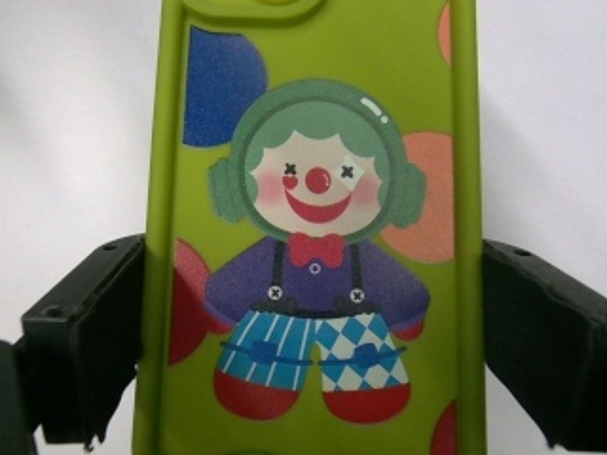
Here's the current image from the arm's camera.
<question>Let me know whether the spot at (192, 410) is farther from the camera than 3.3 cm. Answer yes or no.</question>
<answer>yes</answer>
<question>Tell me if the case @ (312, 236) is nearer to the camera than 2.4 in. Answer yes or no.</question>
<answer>no</answer>
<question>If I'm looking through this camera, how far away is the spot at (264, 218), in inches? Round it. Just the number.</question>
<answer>3</answer>
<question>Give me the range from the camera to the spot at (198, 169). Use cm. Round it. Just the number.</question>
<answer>9</answer>
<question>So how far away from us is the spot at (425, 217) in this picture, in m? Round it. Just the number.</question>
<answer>0.09</answer>
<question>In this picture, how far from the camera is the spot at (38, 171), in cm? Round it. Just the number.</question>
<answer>17</answer>
